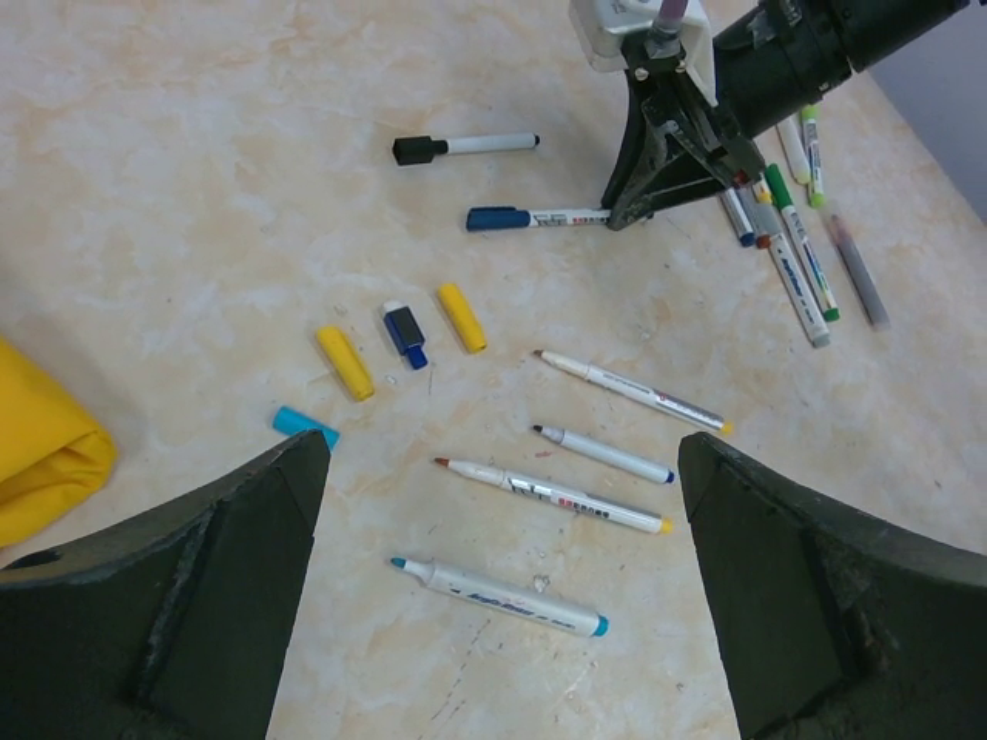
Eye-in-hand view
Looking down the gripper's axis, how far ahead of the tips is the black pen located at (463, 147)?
0.279 metres.

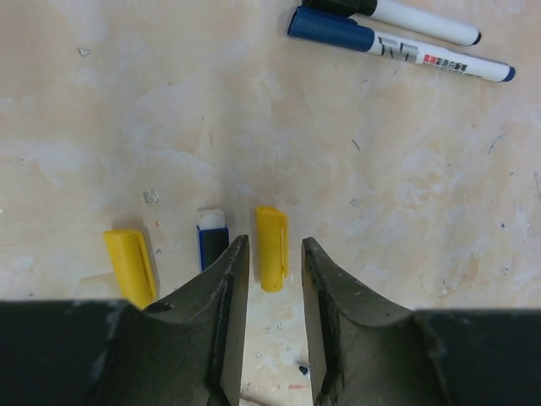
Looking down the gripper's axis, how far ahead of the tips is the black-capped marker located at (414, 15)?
0.094 metres.

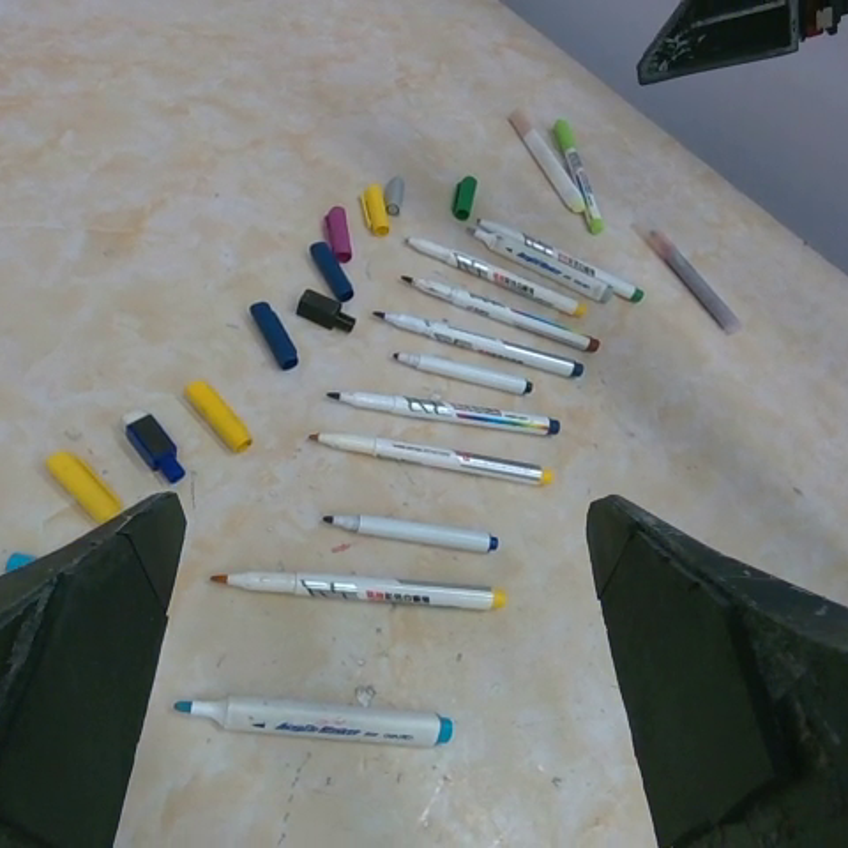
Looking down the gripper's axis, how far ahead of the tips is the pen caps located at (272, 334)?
0.197 metres.

